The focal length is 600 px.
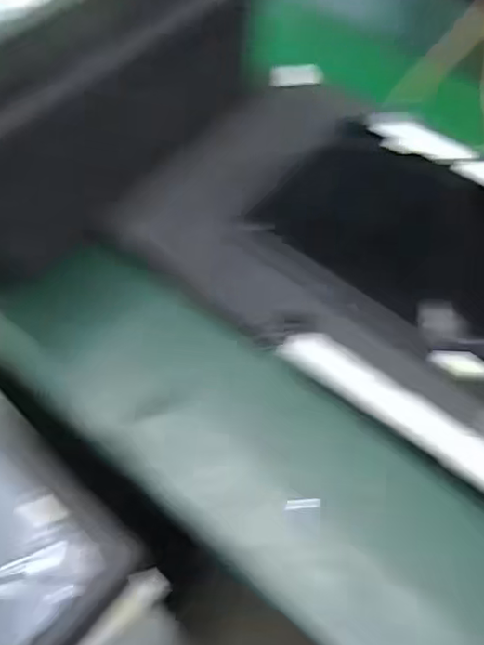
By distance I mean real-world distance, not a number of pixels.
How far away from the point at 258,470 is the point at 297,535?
5.0cm

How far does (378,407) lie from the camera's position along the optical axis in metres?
0.399

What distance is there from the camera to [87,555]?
0.434 meters

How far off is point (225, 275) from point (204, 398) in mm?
99

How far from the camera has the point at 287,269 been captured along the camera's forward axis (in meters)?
0.469

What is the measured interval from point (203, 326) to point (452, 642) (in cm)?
27.9

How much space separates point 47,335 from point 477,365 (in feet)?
1.032

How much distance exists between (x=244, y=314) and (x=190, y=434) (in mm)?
102

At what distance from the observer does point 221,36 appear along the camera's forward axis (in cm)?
49.3

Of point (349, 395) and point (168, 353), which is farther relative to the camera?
point (168, 353)

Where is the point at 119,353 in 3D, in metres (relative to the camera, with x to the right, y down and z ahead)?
(-0.091, 0.023, 0.450)

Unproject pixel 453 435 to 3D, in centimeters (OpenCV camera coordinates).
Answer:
(13.8, 7.4, 38.0)

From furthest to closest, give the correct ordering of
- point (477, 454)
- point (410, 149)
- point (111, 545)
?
point (410, 149) > point (111, 545) > point (477, 454)

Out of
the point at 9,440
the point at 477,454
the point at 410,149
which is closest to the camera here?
the point at 477,454

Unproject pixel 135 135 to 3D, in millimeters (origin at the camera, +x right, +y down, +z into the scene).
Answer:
(-85, -150, 486)

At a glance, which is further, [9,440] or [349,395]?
[9,440]

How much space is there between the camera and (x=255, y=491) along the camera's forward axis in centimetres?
40.4

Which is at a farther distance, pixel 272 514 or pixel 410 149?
pixel 410 149

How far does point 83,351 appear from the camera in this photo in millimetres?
453

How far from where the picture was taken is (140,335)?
457mm

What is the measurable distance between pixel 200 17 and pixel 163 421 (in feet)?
1.038

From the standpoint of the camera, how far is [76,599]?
16.54 inches

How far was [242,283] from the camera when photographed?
1.522 ft
